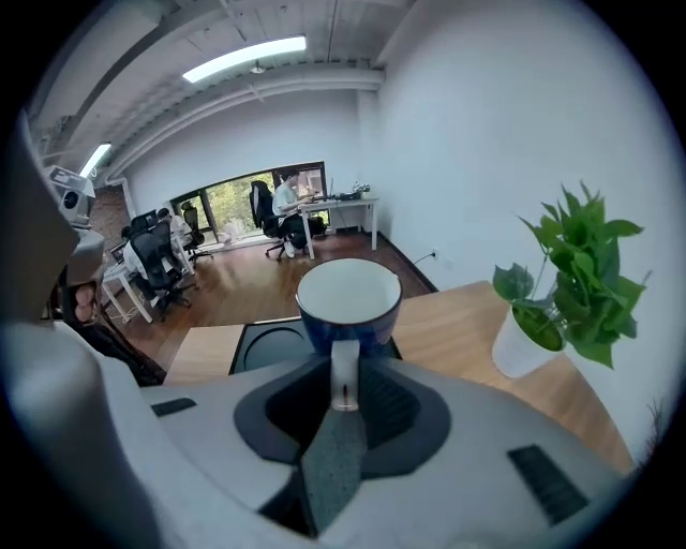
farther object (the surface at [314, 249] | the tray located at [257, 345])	surface at [314, 249]
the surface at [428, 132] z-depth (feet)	3.5
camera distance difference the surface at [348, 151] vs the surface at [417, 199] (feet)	3.4
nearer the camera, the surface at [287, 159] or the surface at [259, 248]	surface at [287, 159]
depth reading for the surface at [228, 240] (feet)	10.1
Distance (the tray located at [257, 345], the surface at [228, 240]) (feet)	12.6
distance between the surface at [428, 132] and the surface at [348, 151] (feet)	6.1
